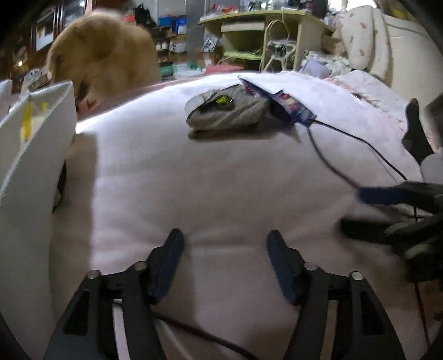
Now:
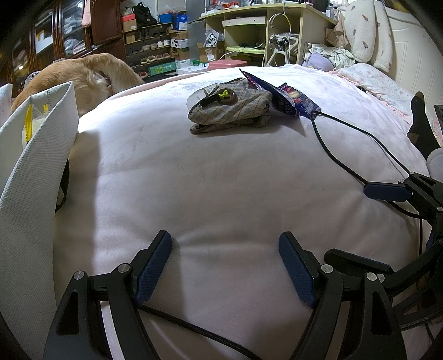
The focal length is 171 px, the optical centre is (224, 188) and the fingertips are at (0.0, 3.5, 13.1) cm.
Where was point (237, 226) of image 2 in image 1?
[234, 230]
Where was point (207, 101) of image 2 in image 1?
[205, 106]
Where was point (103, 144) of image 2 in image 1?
[101, 146]
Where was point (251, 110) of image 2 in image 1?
[248, 117]
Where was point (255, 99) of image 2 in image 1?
[252, 106]
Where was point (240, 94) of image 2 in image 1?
[237, 101]
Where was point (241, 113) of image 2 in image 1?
[238, 119]
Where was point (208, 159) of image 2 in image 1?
[206, 164]
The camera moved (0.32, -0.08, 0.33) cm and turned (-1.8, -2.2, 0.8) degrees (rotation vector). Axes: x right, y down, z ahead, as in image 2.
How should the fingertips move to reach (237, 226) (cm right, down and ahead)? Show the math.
Same point in image 1: (234, 230)
Lens distortion: small
With the camera's turn undone = (234, 230) rotated by (1.8, 2.2, -0.8) degrees = (241, 224)
Parallax in x = 241 - 237 = 4 px, too small to triangulate
Depth by eye: about 11.8 cm
Right of the camera = (x - centre x) * depth / focal length = (237 - 224) * 11.8 / 171 = 0.9 cm
Down from the camera = (y - centre y) * depth / focal length = (226 - 188) * 11.8 / 171 = 2.6 cm
From the fingertips = (right, down, depth) - fingertips = (0.9, 2.6, 11.8) - (0.0, 3.5, 13.1) = (0.9, -0.9, -1.3) cm
Would the fingertips close on that exact spot? maybe
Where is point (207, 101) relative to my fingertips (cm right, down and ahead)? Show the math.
Same point in image 1: (205, 106)
Lens distortion: too large to triangulate
Depth by eye: about 15.9 cm
Right of the camera: about -1.7 cm
Down from the camera: about -9.0 cm
From the fingertips = (right, down, depth) - fingertips = (-1.7, -9.0, 15.9) - (0.0, 3.5, 13.1) = (-1.7, -12.5, 2.8) cm
Would the fingertips close on that exact spot? no
